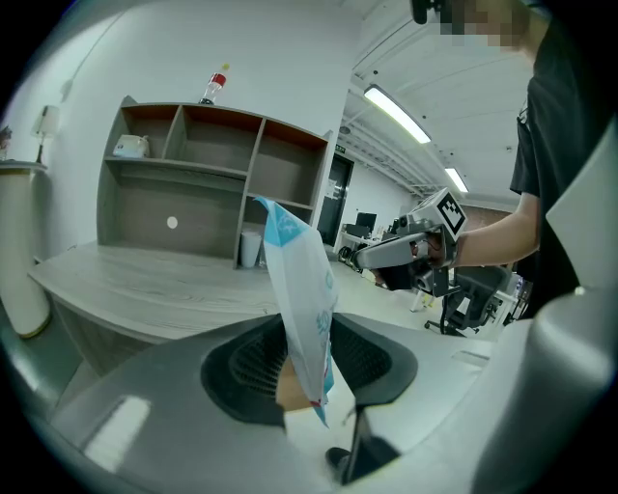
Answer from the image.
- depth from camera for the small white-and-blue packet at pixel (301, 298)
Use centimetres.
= 8.1
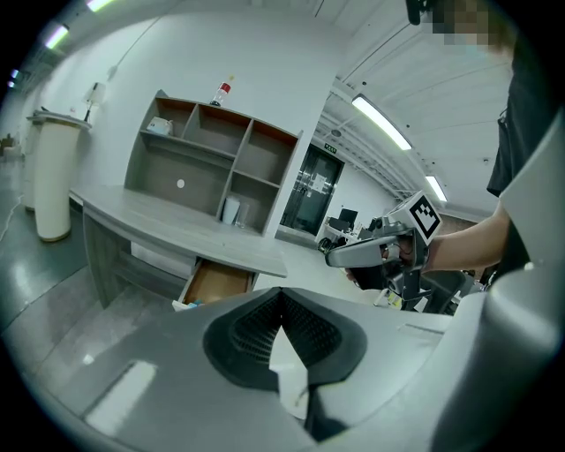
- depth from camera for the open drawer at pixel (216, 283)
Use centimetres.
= 42.4
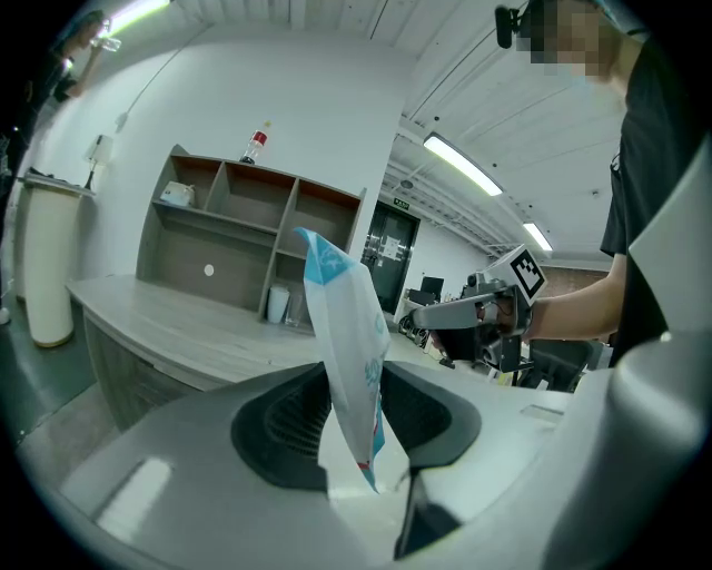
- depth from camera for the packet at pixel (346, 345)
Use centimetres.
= 8.2
